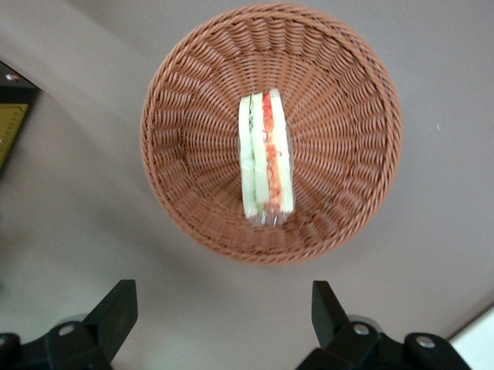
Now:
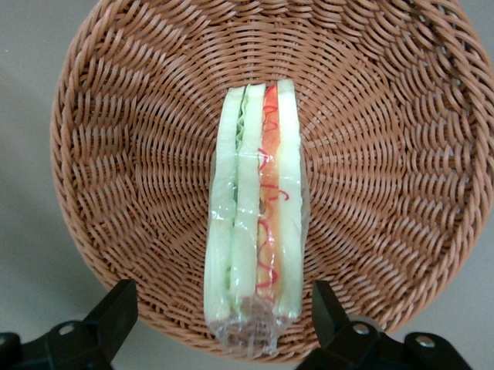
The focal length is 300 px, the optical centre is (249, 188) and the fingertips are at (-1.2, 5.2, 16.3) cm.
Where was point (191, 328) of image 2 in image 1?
[233, 249]
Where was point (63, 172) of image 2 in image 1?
[150, 159]
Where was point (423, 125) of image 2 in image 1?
[360, 105]
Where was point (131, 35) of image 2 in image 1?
[181, 74]
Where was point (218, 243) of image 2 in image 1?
[247, 180]
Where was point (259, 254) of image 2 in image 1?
[269, 183]
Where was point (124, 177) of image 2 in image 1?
[180, 160]
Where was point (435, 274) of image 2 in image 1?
[375, 194]
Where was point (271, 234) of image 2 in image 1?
[274, 173]
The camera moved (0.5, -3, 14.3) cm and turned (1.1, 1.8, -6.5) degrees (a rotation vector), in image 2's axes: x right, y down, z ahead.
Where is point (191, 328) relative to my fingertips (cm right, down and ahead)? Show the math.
In image 1: (233, 249)
Lens distortion: small
Corrected for the turn = (233, 249) rotated by (-1.1, -1.8, 6.5) degrees = (216, 252)
Disparity in y = 252 − 328 = -76 px
Pixels from centre = 252 − 188 = 64 px
Depth = (focal length × move down − pixels from centre × move ahead) ÷ disparity = (300 × (-3) − 64 × 14.3) ÷ (-76) = (-900 − 915.2) ÷ (-76) = -1815.2 ÷ (-76) = 23.9 cm
Right of the camera = (x − centre x) × depth ÷ focal length = (191 − 249) × 23.9 ÷ 300 = -4.6 cm
Down from the camera = (y − centre y) × depth ÷ focal length = (328 − 188) × 23.9 ÷ 300 = 11.2 cm
Offset = (right, down, depth) − fingertips = (-4.6, 11.2, 23.9) − (-1.2, 5.2, 16.3) = (-3.4, 6.0, 7.6) cm
Between the fingers? no
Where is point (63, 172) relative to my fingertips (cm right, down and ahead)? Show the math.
In image 1: (150, 159)
Lens distortion: small
Corrected for the turn = (150, 159) rotated by (-1.1, -1.8, 6.5) degrees = (143, 153)
Disparity in x = 143 − 63 = 80 px
Pixels from centre = 143 − 249 = -106 px
Depth = (focal length × move right − pixels from centre × move ahead) ÷ disparity = (300 × 0.5 − (-106) × 14.3) ÷ 80 = (150 − (-1515.8)) ÷ 80 = 1665.8 ÷ 80 = 20.8 cm
Right of the camera = (x − centre x) × depth ÷ focal length = (63 − 249) × 20.8 ÷ 300 = -12.9 cm
Down from the camera = (y − centre y) × depth ÷ focal length = (172 − 188) × 20.8 ÷ 300 = -1.1 cm
Offset = (right, down, depth) − fingertips = (-12.9, -1.1, 20.8) − (-1.2, 5.2, 16.3) = (-11.7, -6.3, 4.5) cm
Between the fingers? no
